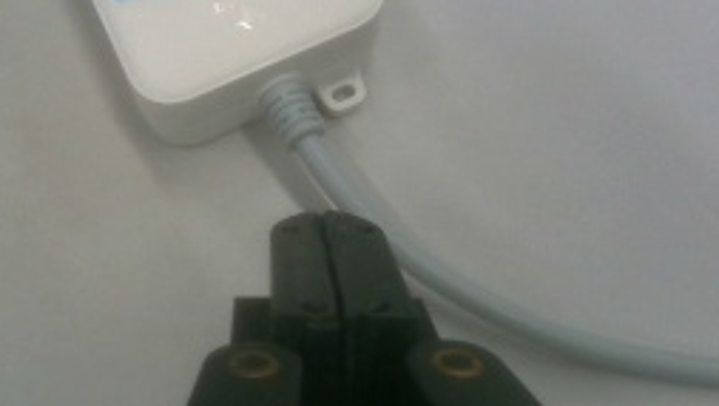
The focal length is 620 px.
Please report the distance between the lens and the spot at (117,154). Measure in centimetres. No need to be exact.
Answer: approximately 17 centimetres
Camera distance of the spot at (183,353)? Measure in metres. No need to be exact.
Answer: approximately 0.16 metres
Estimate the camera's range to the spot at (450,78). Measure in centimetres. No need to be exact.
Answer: approximately 19 centimetres
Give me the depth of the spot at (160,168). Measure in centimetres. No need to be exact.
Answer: approximately 17 centimetres
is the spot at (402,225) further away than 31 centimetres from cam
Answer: no
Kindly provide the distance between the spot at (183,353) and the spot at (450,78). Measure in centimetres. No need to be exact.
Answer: approximately 11 centimetres
